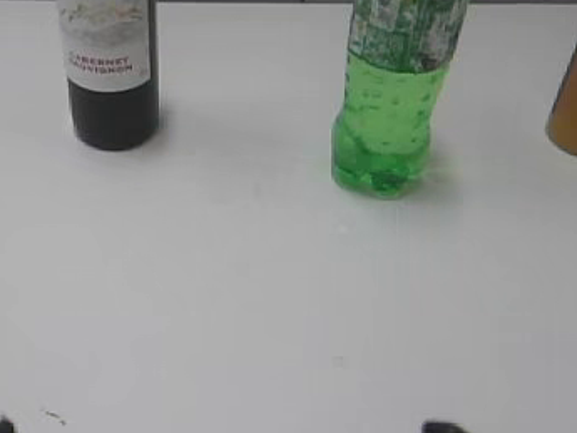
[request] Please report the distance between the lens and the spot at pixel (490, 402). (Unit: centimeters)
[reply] 42.2
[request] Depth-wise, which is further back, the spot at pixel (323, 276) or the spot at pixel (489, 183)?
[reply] spot at pixel (489, 183)
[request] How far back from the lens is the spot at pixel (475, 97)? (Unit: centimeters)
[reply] 62.4
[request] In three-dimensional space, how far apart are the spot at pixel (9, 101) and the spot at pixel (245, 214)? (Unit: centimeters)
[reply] 20.0
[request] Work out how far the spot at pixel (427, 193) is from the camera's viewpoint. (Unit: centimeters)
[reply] 54.0
